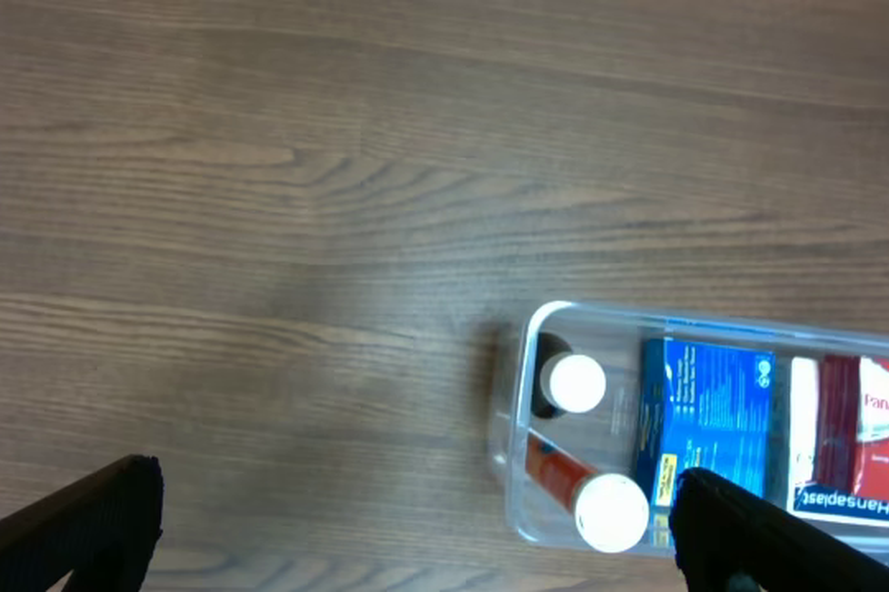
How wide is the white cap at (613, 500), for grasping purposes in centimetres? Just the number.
3.3
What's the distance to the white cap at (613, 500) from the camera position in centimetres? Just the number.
23.9
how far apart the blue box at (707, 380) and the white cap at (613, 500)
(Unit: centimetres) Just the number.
16.6
